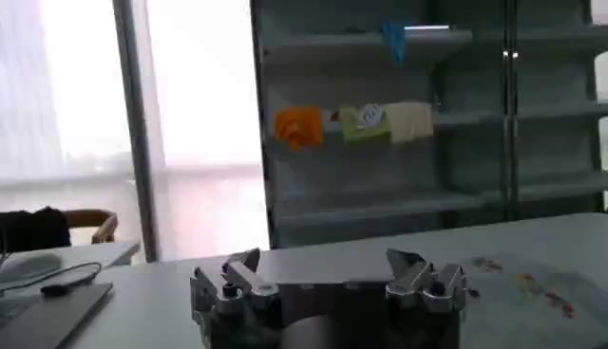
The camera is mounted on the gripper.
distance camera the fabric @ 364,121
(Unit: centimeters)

123.3

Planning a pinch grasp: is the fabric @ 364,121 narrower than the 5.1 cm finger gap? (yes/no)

No.

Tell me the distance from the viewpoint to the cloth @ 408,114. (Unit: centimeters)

126.0

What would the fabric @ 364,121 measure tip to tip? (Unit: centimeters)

17.8

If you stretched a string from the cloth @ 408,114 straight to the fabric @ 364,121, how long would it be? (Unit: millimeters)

191

